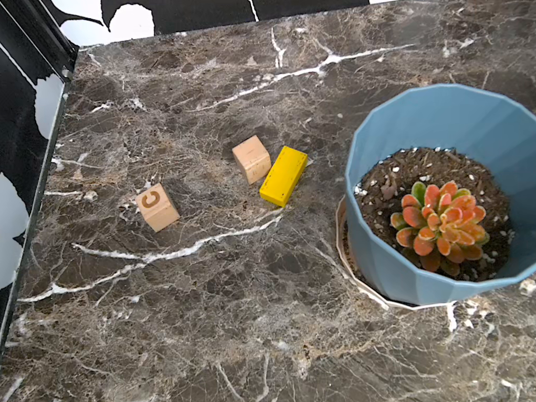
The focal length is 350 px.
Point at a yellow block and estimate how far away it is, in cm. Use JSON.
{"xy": [288, 167], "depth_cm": 36.9}
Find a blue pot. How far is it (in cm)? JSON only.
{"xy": [474, 121], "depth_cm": 26.2}
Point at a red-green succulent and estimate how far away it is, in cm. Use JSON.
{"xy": [442, 232], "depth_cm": 24.0}
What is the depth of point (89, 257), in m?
0.372
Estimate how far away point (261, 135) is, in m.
0.410
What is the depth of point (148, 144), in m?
0.424
